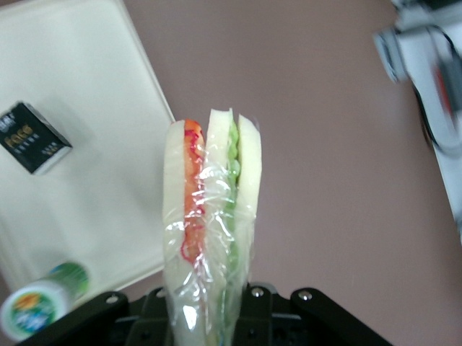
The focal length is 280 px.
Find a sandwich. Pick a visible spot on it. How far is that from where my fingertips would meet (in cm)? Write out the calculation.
Where the fingertips would meet: pixel (216, 268), depth ≈ 15.5 cm
Sandwich: pixel (209, 216), depth ≈ 12.3 cm
Ahead = object depth − fingertip depth = 12.3 − 15.5 = -3.2 cm
Right of the fingertips ≈ -0.1 cm
Down from the fingertips ≈ -3.4 cm
Straight-line distance = √(ahead² + right² + down²) = √((-3.2)² + (-0.1)² + (-3.4)²) = 4.7 cm
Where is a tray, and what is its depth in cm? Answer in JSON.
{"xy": [79, 86], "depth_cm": 36.3}
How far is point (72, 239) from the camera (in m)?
0.36
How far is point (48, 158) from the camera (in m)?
0.33
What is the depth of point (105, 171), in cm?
36.7
